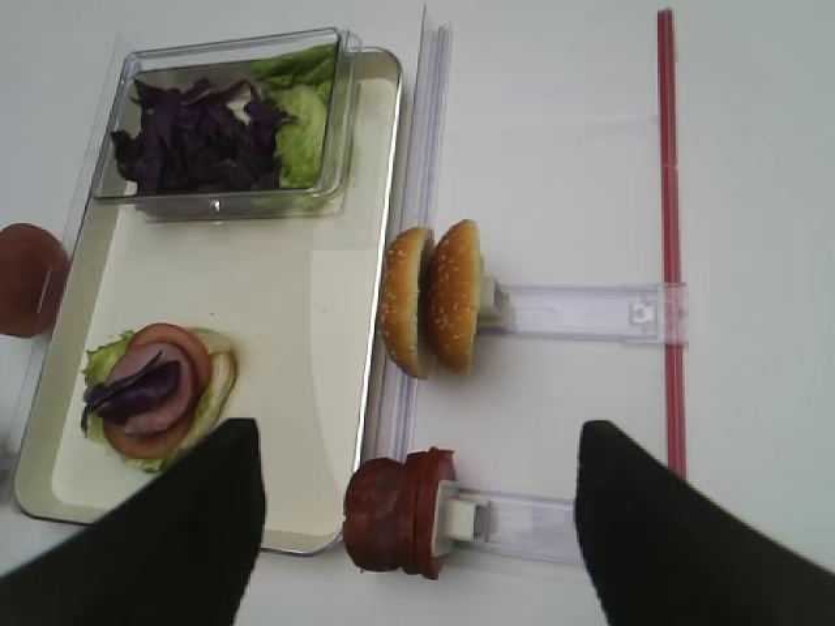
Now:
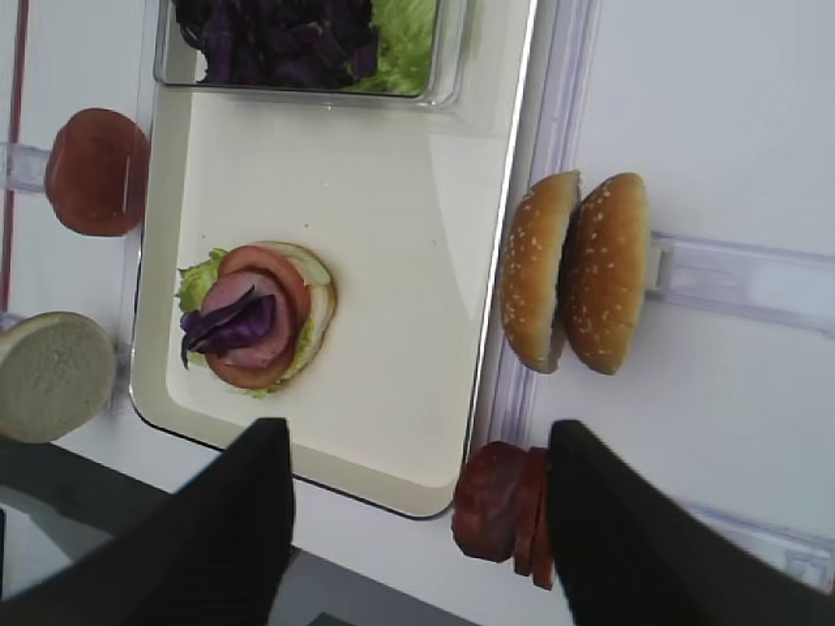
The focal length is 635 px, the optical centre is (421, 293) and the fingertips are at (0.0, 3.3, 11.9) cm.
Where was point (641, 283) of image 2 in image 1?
[477, 277]
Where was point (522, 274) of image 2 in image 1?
[393, 276]
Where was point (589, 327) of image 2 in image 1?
[445, 322]
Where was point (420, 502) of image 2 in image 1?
[310, 545]
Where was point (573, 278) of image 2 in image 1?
[432, 292]
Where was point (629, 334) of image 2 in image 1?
[474, 316]
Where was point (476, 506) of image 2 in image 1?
[365, 504]
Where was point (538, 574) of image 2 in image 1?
[422, 557]
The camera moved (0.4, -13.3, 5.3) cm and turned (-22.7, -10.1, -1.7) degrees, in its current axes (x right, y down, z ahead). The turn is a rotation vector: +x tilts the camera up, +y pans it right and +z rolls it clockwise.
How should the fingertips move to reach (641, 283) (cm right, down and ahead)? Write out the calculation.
Same point in image 1: (477, 277)
Lens distortion: small
With the camera's turn undone = (477, 277) rotated by (22.7, 10.1, 1.7) degrees = (610, 6)
Parallax in y = 6 - 283 = -277 px
Pixels from centre = 6 - 293 = -287 px
Depth = (focal length · move down - pixels from centre · move ahead) / parallax = (635 · (-13.3) - (-287) · 5.3) / (-277) = (-8445.5 - (-1521.1)) / (-277) = -6924.4 / (-277) = 25.0 cm
Right of the camera = (x - centre x) · depth / focal length = (641 - 421) · 25.0 / 635 = 8.7 cm
Down from the camera = (y - centre y) · depth / focal length = (283 - 293) · 25.0 / 635 = -0.4 cm
Offset = (right, down, depth) - fingertips = (8.7, -0.4, 25.0) - (0.0, 3.3, 11.9) = (8.7, -3.7, 13.1) cm
If I closed now, would that point be between the fingertips? no
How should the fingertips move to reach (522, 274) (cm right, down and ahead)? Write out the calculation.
Same point in image 1: (393, 276)
Lens distortion: small
With the camera's turn undone = (393, 276) rotated by (22.7, 10.1, 1.7) degrees = (514, 6)
Parallax in y = 6 - 274 = -268 px
Pixels from centre = 6 - 293 = -287 px
Depth = (focal length · move down - pixels from centre · move ahead) / parallax = (635 · (-13.3) - (-287) · 5.3) / (-268) = (-8445.5 - (-1521.1)) / (-268) = -6924.4 / (-268) = 25.8 cm
Right of the camera = (x - centre x) · depth / focal length = (522 - 421) · 25.8 / 635 = 4.1 cm
Down from the camera = (y - centre y) · depth / focal length = (274 - 293) · 25.8 / 635 = -0.8 cm
Offset = (right, down, depth) - fingertips = (4.1, -0.8, 25.8) - (0.0, 3.3, 11.9) = (4.1, -4.1, 13.9) cm
If I closed now, would that point be between the fingertips? no
